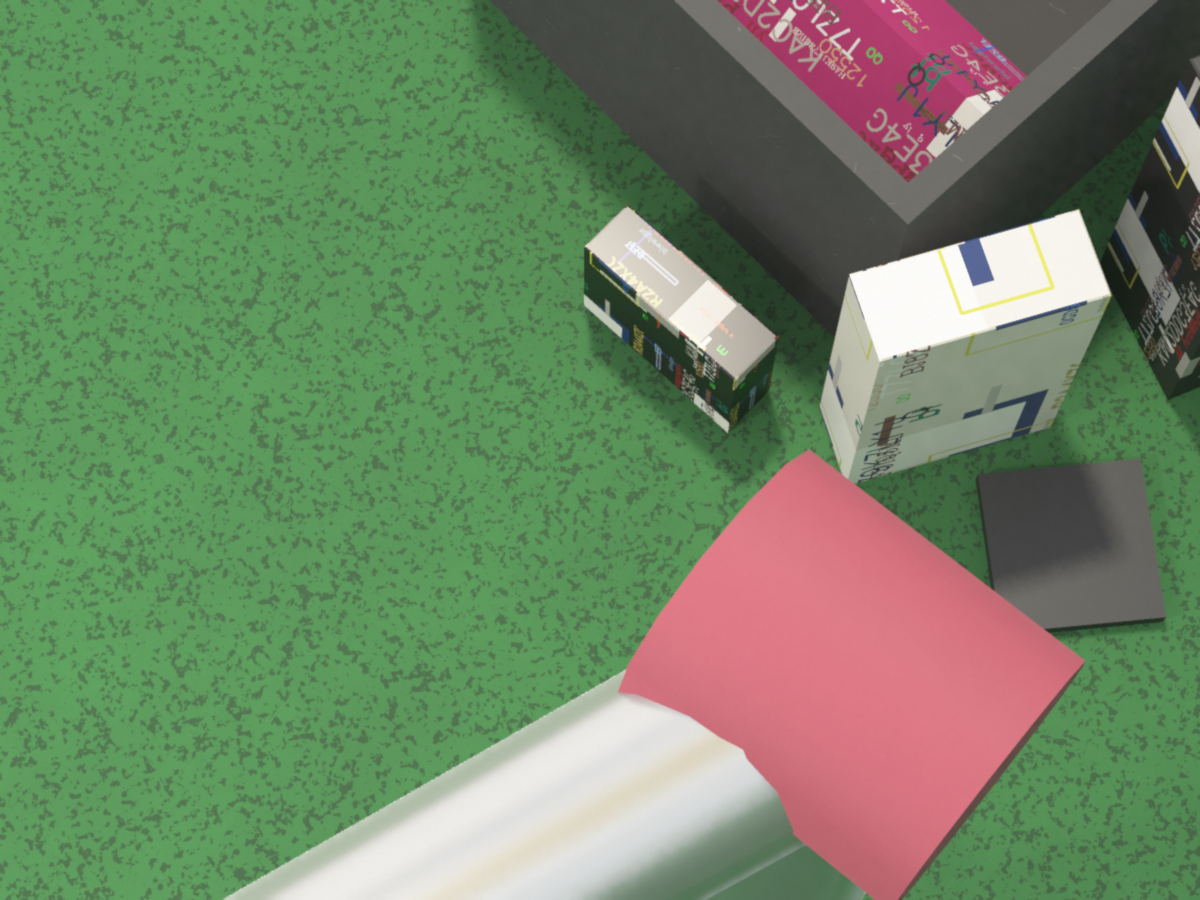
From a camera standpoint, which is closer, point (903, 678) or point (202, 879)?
point (903, 678)

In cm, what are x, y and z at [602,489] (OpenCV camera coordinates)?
(0.1, 1.7, 129.1)

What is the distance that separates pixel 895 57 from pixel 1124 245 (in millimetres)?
130

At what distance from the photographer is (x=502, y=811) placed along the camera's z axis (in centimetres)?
72.2

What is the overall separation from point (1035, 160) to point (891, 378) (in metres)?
0.133

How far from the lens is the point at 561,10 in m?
1.292

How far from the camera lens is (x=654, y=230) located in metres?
1.252

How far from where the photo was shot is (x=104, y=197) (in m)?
1.332

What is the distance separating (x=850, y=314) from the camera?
1.169 metres

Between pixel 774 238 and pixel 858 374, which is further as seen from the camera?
pixel 774 238

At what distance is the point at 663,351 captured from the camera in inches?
50.31

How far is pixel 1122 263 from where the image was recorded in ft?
4.229

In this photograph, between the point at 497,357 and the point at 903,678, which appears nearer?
the point at 903,678

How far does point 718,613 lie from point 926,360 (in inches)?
18.54

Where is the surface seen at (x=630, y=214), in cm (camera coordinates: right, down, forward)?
(1.3, -9.9, 125.4)

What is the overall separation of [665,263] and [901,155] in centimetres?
11.1

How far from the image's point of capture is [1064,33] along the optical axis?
135.4 centimetres

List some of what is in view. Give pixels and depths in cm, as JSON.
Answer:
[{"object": "tile", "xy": [1072, 544], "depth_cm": 127.5}]
